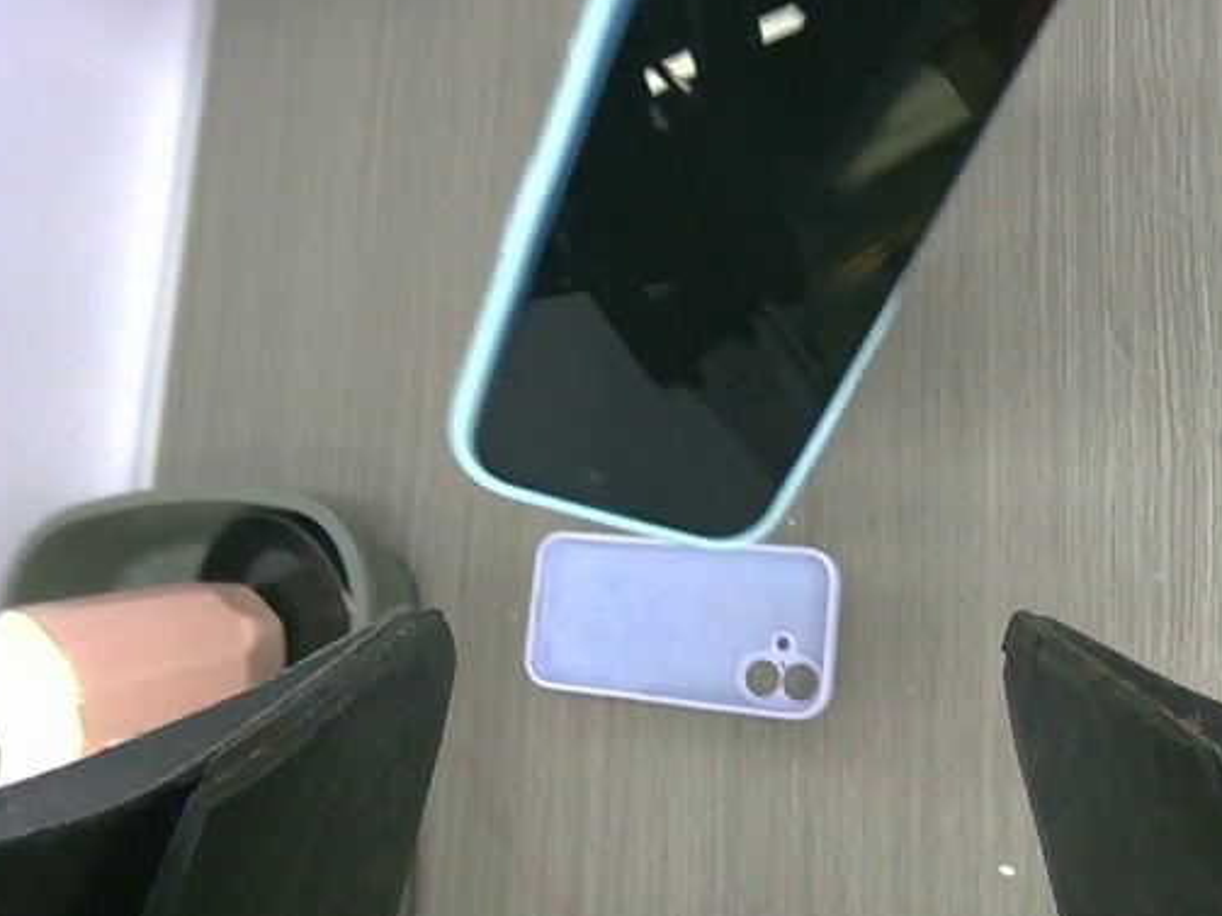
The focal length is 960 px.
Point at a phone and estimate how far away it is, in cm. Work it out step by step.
Pixel: (781, 91)
Edges: (559, 85), (906, 266)
Apparent size = sqrt((906 - 559)^2 + (266 - 85)^2) = 391 px
True size ≈ 7.2 cm
Depth = focal length * true size / apparent size = 960 * 7.2 / 391 = 17.7 cm
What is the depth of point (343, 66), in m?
0.57
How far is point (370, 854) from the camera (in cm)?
11.5
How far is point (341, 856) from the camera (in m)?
0.11
